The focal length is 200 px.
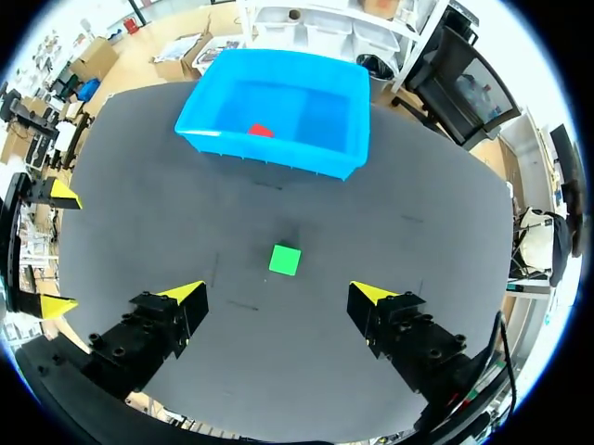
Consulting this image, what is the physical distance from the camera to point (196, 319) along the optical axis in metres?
0.085

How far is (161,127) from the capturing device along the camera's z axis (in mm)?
269

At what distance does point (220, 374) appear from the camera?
0.705 feet

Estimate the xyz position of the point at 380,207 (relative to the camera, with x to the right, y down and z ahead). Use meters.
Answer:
(0.129, -0.013, 0.245)

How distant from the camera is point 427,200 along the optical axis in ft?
0.804

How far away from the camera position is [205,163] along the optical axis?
0.257 metres

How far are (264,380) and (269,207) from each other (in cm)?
25.7

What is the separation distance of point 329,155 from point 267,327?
22.0 cm

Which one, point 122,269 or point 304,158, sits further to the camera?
point 122,269

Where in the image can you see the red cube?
(261, 131)

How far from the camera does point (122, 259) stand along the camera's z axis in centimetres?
23.8

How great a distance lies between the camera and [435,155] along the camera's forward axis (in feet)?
0.840

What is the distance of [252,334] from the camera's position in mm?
225

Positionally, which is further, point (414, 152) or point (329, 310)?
point (414, 152)

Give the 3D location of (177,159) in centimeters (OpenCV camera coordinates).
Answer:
(-16.5, -8.7, 25.9)

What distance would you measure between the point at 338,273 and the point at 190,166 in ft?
0.828

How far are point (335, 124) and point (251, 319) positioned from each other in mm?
296
